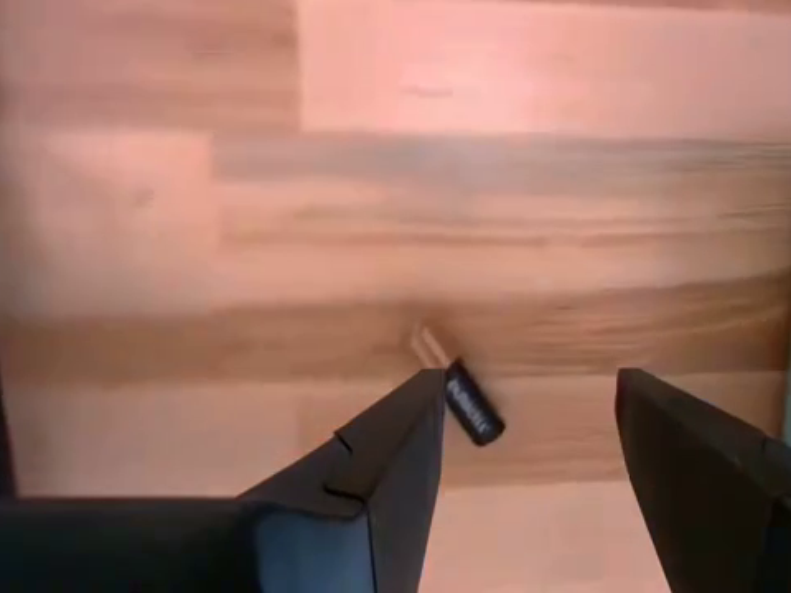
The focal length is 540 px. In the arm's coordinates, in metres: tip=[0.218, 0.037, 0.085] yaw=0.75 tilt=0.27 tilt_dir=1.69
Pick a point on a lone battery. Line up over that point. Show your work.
Lone battery: at (463, 397)
Spot straight below the gripper: (466, 327)
Error right in the image ≈ -0.003 m
Error up in the image ≈ -0.022 m
Image right, in the arm's axes = (cos(yaw), sin(yaw)) = (cos(0.75), sin(0.75)) = (0.732, 0.682)
Image up, in the arm's axes = (-sin(yaw), cos(yaw)) = (-0.682, 0.732)
Move = error right × image right + error up × image up = -0.003 × (0.732, 0.682) + (-0.022) × (-0.682, 0.732) = (0.013, -0.018) m
Target = tip + move = (0.218, 0.037) + (0.013, -0.018) = (0.231, 0.019) m
Length of the move = √(0.013² + (-0.018)²) = 0.022 m
Already lined up (within 0.02 m)? 0.022 ≥ 0.02, so no
